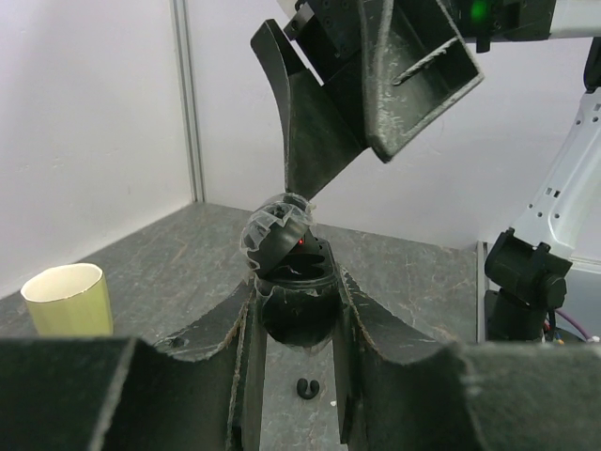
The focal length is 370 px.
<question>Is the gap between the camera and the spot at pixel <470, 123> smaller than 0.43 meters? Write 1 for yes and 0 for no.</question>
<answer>0</answer>
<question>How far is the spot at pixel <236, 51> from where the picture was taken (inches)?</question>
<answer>Depth: 33.1 inches.</answer>
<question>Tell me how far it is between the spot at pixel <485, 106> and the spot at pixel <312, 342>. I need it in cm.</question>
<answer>My estimate is 71.5 centimeters.</answer>
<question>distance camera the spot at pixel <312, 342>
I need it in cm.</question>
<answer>Roughly 12.1 centimeters from the viewpoint.</answer>
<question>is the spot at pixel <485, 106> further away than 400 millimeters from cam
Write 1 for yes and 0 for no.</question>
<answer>1</answer>
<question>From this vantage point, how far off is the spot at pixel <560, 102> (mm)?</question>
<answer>647 millimeters, roughly.</answer>
